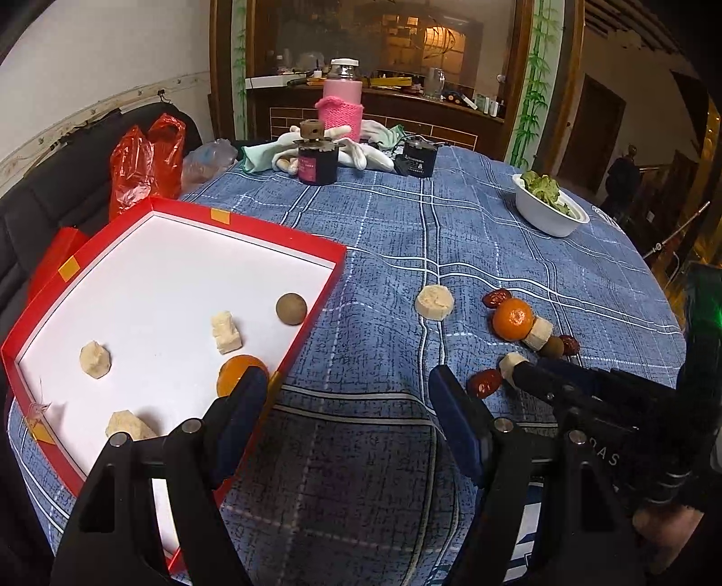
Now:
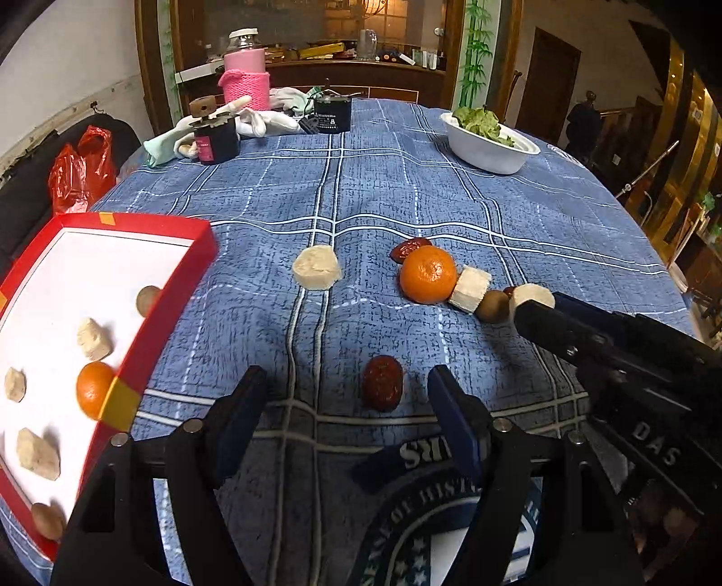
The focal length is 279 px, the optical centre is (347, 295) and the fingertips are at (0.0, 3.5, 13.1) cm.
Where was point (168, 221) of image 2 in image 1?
[298, 235]
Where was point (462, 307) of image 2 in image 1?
[532, 346]
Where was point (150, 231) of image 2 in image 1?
[274, 241]
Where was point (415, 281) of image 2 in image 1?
[507, 323]
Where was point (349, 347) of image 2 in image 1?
[461, 369]
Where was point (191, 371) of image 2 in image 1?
[333, 371]
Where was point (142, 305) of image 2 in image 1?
[285, 310]
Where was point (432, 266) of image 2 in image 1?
[520, 314]
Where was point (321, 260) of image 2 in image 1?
[441, 297]
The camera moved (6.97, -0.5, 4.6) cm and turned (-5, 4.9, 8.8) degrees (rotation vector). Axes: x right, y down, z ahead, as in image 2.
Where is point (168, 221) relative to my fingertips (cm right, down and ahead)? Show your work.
Match in image 1: (298, 235)
Lens distortion: too large to triangulate
Estimated depth: about 17.9 cm
Right of the camera: about -14.0 cm
Down from the camera: about -5.8 cm
Offset = (right, down, depth) - fingertips = (-14.0, -5.8, 17.9) - (0.0, 3.5, 13.1) = (-14.0, -9.3, 4.8) cm
Between the fingers? no
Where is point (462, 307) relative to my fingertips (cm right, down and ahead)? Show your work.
Match in image 1: (532, 346)
Lens distortion: too large to triangulate
Estimated depth: about 15.9 cm
Right of the camera: about 7.0 cm
Down from the camera: about 0.7 cm
Offset = (right, down, depth) - fingertips = (7.0, 0.7, 15.9) - (0.0, 3.5, 13.1) = (7.0, -2.8, 2.8) cm
Between the fingers? no
